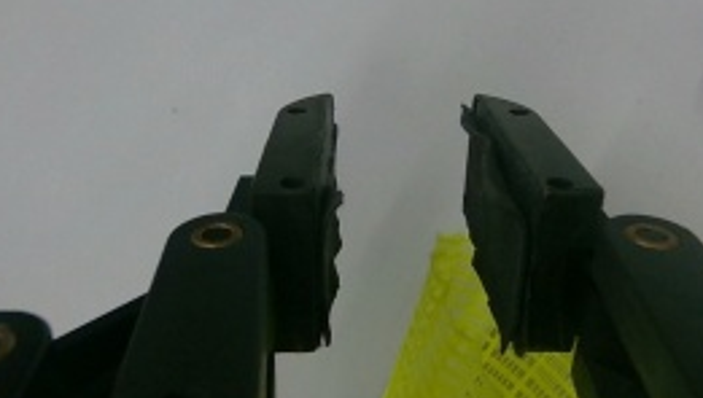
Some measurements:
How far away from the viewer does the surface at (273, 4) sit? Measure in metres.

0.180

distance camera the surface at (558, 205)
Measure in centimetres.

7.7

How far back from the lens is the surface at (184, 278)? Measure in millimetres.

69

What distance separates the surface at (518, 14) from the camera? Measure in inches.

6.0

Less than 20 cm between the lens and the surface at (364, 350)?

yes

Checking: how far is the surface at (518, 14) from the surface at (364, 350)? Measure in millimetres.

96

